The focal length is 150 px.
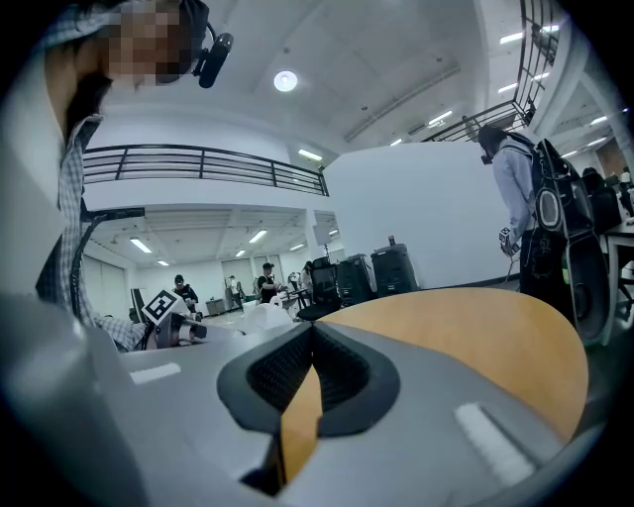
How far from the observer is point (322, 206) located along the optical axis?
10.585ft

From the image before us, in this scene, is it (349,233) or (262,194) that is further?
(349,233)

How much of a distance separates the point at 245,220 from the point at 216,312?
368.2 cm

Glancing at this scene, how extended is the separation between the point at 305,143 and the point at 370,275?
387.4 cm

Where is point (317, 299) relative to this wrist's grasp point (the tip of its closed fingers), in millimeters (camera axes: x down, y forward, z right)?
(634, 1935, 19)

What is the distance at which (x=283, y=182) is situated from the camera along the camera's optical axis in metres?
2.835

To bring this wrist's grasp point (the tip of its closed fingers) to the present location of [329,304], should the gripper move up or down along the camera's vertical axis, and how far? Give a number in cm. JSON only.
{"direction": "down", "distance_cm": 64.9}

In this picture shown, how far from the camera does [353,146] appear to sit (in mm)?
5167

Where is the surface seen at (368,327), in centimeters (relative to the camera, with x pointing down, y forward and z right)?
(29.5, 52.3, 19.7)

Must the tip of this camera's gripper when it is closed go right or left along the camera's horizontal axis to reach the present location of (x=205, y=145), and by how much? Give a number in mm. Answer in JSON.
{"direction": "left", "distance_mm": 1967}

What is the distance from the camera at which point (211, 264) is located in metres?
4.813

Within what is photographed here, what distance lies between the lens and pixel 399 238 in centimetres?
238.4

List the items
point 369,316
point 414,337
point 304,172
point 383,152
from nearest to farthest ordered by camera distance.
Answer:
1. point 414,337
2. point 369,316
3. point 383,152
4. point 304,172

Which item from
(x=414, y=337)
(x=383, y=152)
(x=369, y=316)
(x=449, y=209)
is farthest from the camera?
(x=383, y=152)

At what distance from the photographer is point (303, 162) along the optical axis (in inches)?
187.57

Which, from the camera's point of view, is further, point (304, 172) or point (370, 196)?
point (304, 172)

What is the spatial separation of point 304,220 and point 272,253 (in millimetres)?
2790

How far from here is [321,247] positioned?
2845 mm

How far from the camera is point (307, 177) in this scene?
11.139ft

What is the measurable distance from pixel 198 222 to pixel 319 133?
13.892ft

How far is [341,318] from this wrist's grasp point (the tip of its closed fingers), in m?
0.656

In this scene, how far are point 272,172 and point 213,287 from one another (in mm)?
4497

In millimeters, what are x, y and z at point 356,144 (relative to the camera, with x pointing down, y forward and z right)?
(-4189, 5072, 1550)

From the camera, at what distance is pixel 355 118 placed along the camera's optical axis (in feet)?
13.003

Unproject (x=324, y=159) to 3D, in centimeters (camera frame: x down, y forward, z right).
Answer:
(-332.4, 500.3, 28.5)

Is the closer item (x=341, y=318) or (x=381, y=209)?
(x=341, y=318)

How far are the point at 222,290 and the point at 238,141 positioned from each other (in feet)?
15.731
